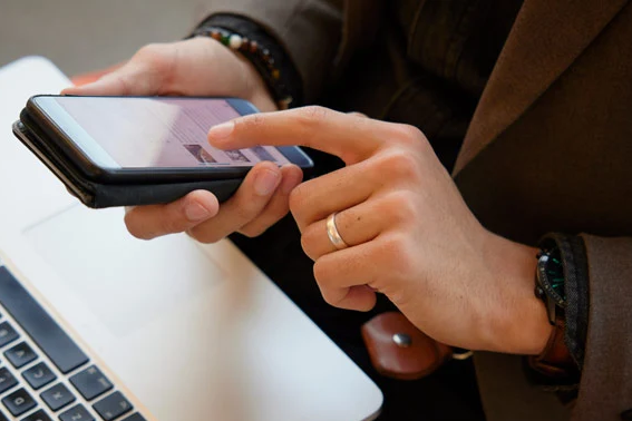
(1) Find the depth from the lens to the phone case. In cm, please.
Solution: 54.7 cm
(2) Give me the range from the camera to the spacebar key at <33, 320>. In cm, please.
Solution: 64.3 cm
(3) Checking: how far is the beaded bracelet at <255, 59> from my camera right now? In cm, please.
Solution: 73.3 cm
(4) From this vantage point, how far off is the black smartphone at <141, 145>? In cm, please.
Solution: 58.0 cm
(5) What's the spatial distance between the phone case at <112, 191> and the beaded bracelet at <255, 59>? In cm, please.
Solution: 21.8 cm
